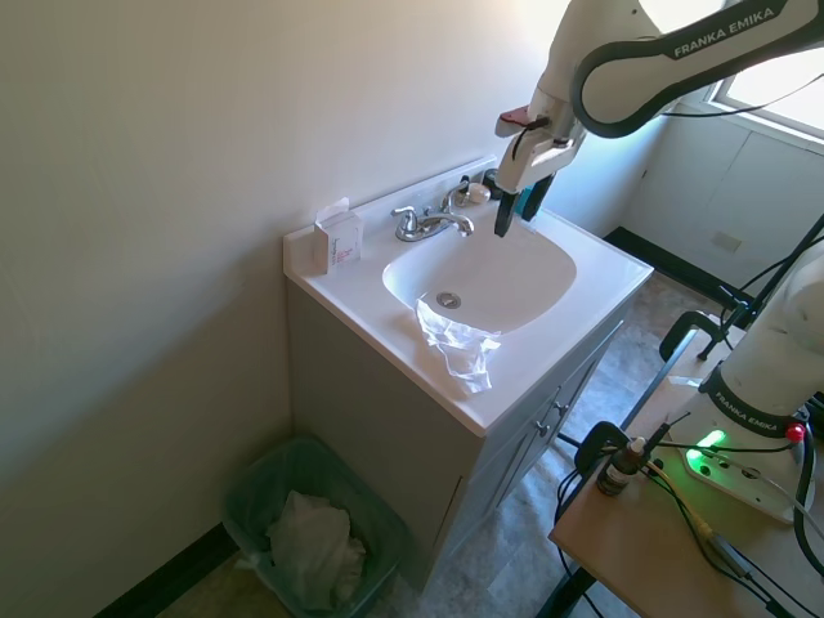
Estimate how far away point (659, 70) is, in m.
0.52
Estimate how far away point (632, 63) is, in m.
0.53
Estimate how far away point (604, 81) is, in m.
0.55
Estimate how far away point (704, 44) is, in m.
0.50
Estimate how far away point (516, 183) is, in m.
0.70
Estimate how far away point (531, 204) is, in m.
0.85
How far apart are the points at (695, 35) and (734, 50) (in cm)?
3.9
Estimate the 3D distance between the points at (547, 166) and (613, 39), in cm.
18.4
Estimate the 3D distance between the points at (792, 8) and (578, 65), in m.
0.23
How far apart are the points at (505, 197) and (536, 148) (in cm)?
9.8
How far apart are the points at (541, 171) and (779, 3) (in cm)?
32.8
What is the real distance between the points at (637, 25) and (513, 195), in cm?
25.4
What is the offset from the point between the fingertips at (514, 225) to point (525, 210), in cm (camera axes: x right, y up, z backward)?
2.4, 2.9, -2.0
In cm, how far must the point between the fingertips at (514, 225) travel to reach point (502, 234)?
4.8
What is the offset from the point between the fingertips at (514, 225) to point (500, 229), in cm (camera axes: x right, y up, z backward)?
-3.0, -1.2, 3.8
